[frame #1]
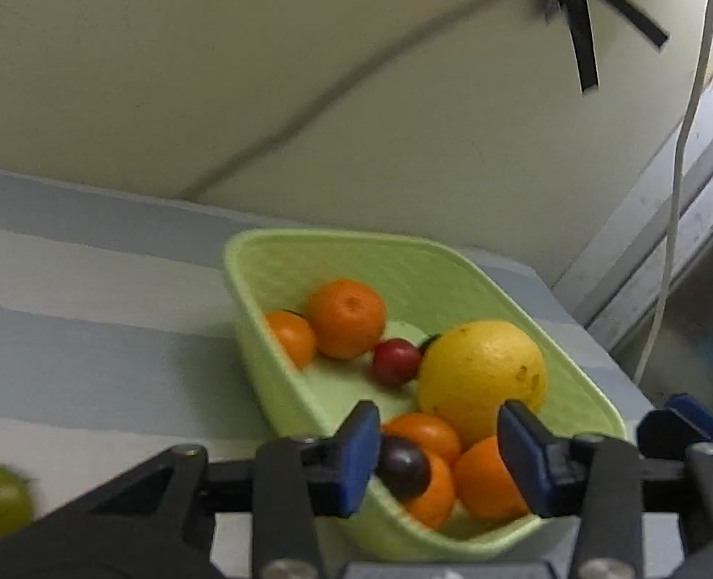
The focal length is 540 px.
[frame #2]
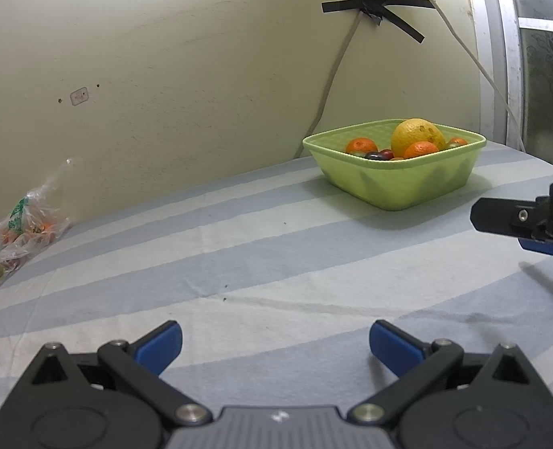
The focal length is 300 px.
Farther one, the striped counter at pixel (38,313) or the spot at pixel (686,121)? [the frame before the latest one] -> spot at pixel (686,121)
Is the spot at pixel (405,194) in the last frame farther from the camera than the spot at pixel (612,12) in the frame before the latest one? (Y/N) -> N
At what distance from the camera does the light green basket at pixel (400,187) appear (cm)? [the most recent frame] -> 25.2
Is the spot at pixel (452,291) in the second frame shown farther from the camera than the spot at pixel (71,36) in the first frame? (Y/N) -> N
